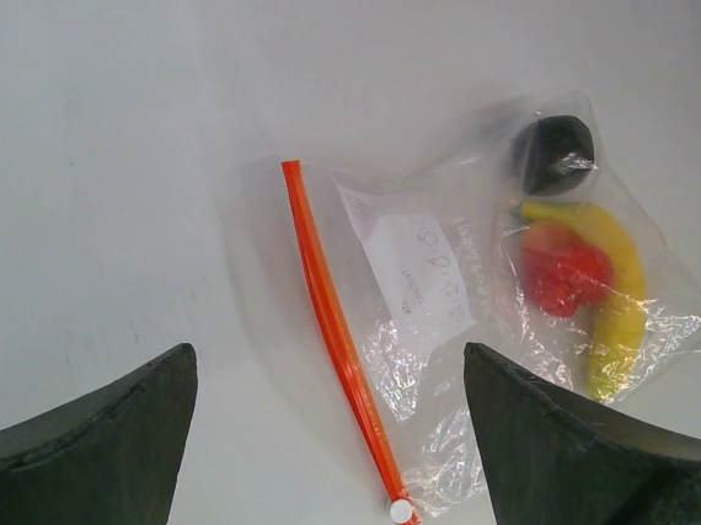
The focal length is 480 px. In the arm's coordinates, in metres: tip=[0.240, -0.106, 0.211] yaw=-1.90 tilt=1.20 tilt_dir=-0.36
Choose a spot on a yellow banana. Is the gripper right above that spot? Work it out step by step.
Yellow banana: pixel (619, 322)
Spot straight below the gripper: (315, 411)
Offset right in the image: about 0.220 m
Offset up in the image: about 0.058 m
Image right, in the arm's axes = (cos(yaw), sin(yaw)) = (cos(-1.90), sin(-1.90)) = (-0.323, -0.946)
Image up, in the arm's axes = (-sin(yaw), cos(yaw)) = (0.946, -0.323)
Move = offset right * image right + offset up * image up = 0.220 * (-0.323, -0.946) + 0.058 * (0.946, -0.323) = (-0.016, -0.227) m
Goal = tip + move = (0.240, -0.106) + (-0.016, -0.227) = (0.224, -0.333) m
Distance to move = sqrt((-0.016)^2 + (-0.227)^2) = 0.228 m
Lined up (within 0.02 m)? 0.228 >= 0.02, so no
